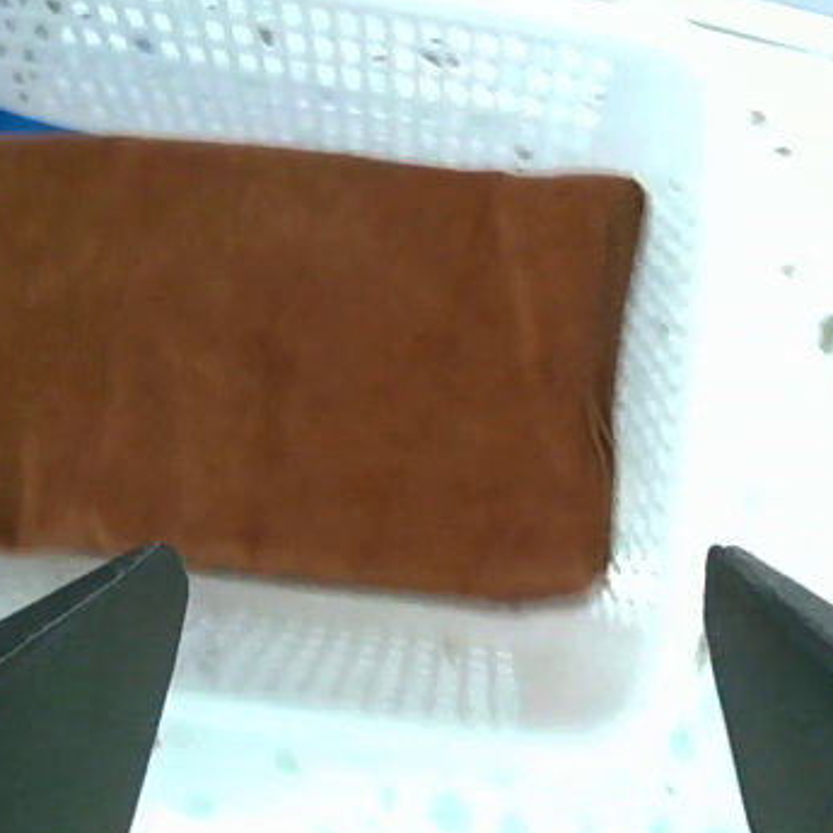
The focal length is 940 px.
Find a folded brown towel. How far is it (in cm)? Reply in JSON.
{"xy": [237, 365], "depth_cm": 36.0}
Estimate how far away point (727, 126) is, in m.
0.329
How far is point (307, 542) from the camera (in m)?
0.347
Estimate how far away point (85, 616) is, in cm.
11.2
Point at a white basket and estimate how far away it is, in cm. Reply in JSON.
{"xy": [655, 184], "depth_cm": 35.0}
